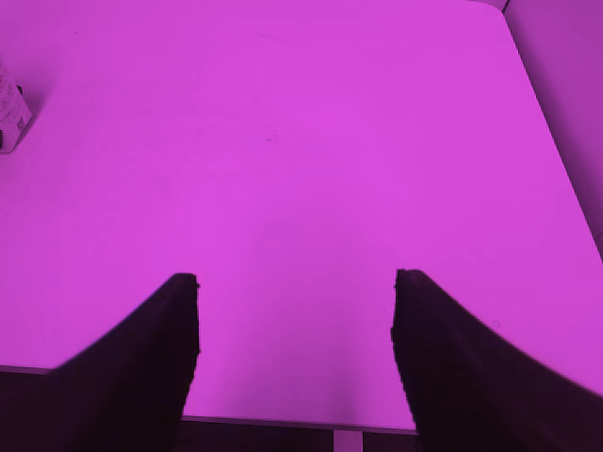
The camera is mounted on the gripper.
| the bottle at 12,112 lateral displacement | Left 24.9 centimeters |
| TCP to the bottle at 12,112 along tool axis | 32.1 centimeters |
